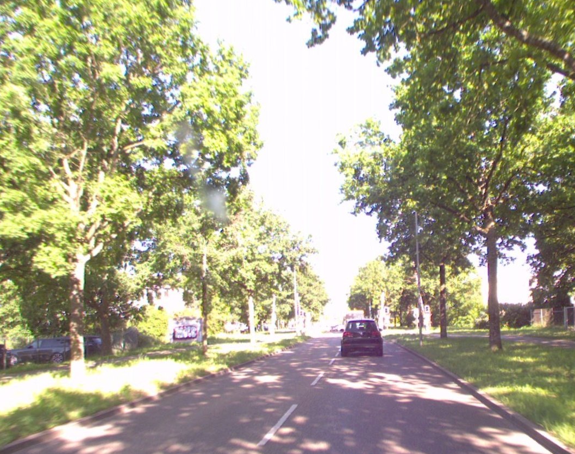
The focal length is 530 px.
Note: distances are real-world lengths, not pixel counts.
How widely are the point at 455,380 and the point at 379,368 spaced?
4259 millimetres

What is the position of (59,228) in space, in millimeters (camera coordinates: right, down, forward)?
(-4673, 127, 12050)

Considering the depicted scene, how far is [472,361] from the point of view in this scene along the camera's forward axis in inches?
587

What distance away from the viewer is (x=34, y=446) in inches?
301

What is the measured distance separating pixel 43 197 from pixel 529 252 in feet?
83.3

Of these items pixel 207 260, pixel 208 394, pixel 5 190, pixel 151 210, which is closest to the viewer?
pixel 5 190

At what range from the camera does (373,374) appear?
1438 cm

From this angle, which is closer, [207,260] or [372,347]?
[372,347]

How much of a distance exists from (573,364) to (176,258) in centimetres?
1880

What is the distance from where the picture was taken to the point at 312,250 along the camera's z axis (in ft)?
120

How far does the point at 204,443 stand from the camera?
6637 millimetres

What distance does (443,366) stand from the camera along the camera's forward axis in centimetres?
1488

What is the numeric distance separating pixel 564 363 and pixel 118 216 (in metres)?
12.1

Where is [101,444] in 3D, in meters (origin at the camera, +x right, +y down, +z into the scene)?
(-2.50, 2.96, 7.28)

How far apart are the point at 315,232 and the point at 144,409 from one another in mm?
27164

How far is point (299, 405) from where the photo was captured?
928cm

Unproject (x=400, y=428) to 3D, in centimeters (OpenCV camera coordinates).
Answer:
(158, 274, 683)

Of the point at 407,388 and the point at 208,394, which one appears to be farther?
the point at 208,394

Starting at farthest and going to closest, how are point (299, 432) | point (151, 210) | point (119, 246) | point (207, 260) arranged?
1. point (207, 260)
2. point (119, 246)
3. point (151, 210)
4. point (299, 432)

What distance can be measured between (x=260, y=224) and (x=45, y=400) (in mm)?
25626

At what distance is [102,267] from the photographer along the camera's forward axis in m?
17.9

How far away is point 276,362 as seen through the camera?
2116 centimetres

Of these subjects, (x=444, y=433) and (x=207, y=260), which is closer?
(x=444, y=433)
